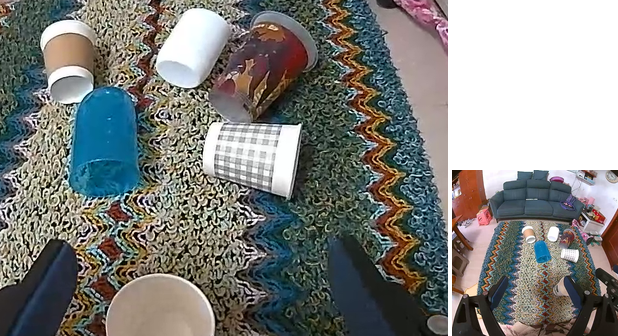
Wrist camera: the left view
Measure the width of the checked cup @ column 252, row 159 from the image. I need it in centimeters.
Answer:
~5.6 centimeters
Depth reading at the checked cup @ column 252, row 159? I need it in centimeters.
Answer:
~34.3 centimeters
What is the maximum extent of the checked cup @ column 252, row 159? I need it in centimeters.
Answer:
~8.4 centimeters
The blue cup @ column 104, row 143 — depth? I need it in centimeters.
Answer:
~35.1 centimeters
